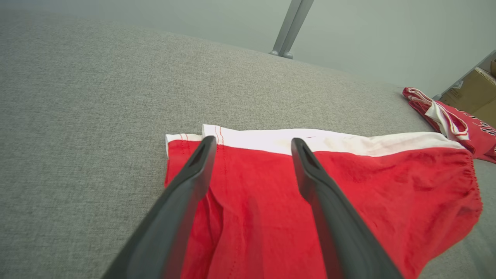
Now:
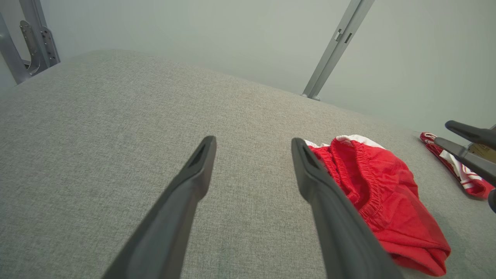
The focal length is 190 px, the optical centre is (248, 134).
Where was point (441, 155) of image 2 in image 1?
[426, 113]
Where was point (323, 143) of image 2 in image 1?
[293, 117]
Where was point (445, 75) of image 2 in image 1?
[426, 19]
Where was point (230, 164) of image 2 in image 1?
[153, 175]
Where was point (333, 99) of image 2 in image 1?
[307, 55]
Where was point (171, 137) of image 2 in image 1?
[53, 145]
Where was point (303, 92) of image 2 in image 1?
[273, 48]
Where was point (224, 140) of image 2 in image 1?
[145, 135]
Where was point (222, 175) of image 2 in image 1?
[138, 197]
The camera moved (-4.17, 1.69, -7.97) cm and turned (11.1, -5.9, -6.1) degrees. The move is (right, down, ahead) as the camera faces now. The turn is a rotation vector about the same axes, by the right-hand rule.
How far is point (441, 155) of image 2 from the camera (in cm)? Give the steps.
In image 1: (426, 113)
Lens distortion: too large to triangulate
Depth by eye ≈ 38.0 cm
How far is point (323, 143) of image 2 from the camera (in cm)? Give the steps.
In image 1: (293, 117)
Lens distortion: small
Corrected for the turn = (293, 117) rotated by (-11.1, 5.9, 6.1) degrees = (314, 160)
Shift in y = 160 - 143 = 17 px
Pixels from centre = 160 - 134 = 26 px
Depth = (focal length · move down - pixels from centre · move ahead) / shift = (190 · 1.69 - 26 · (-7.97)) / 17 = (321.1 - (-207.22)) / 17 = 528.32 / 17 = 31.1 cm
